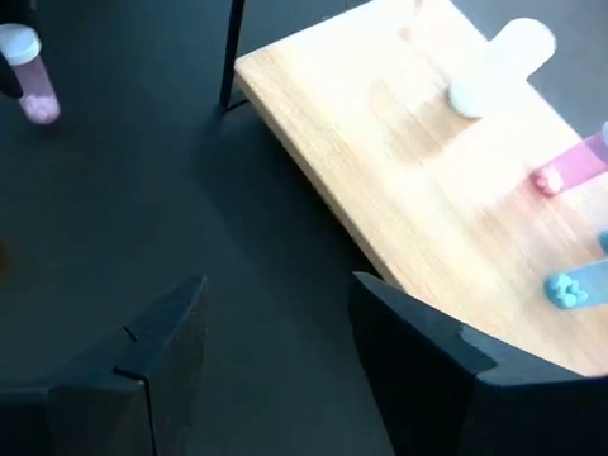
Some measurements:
If the camera image were flipped horizontally, on which side of the white bottle at column 519, row 51 would the pink-pill vial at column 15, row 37 appear, left or right?
Answer:
right
Suppose the white bottle at column 519, row 51 is pushed on its right side, camera view. Does it slide toward the pink-pill vial?
Answer:
yes
